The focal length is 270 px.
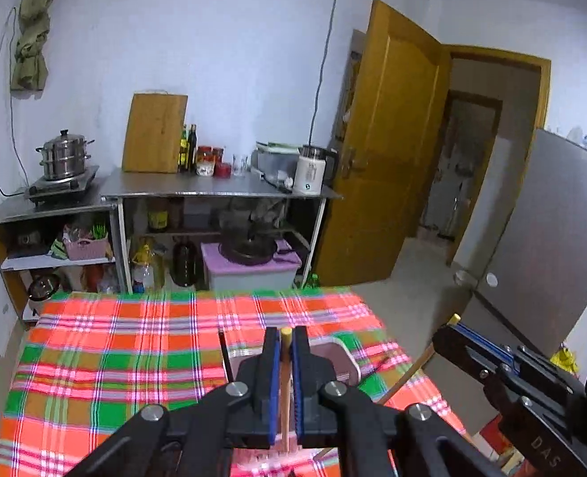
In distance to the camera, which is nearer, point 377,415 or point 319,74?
point 377,415

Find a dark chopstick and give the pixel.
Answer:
(225, 356)

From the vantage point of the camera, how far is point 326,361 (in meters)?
0.094

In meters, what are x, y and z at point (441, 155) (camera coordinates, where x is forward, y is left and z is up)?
(3.156, -1.967, 1.146)

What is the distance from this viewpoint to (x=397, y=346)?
1.661ft

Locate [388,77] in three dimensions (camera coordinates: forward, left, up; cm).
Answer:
(135.0, -56.3, 96.1)

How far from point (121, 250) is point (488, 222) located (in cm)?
318.1

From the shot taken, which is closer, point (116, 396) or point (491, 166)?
point (116, 396)

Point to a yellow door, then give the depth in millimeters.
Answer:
[381, 149], 1575 millimeters

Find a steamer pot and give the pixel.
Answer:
[64,156]

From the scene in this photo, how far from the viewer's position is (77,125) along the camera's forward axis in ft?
3.454

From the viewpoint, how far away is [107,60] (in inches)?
38.42

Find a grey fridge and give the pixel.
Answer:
(555, 243)

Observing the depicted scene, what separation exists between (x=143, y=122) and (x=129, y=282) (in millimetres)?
847

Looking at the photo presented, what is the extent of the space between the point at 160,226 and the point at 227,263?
0.446 m

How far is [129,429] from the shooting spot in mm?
50

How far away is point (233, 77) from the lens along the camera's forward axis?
1.348 meters

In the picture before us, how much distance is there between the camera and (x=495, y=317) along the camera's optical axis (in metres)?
0.874

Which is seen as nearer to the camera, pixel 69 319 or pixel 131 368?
pixel 131 368

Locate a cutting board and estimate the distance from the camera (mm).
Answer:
(155, 134), 1266 mm

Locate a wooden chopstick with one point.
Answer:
(286, 385)

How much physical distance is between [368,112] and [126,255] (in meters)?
1.475

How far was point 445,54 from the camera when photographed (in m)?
1.418
